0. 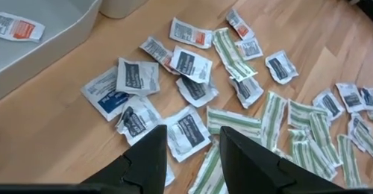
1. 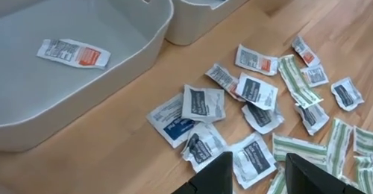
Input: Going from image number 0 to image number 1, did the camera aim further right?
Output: No
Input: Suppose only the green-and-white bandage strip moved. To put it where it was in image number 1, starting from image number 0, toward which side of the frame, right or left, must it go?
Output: Right
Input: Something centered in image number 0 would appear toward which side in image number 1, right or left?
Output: Right
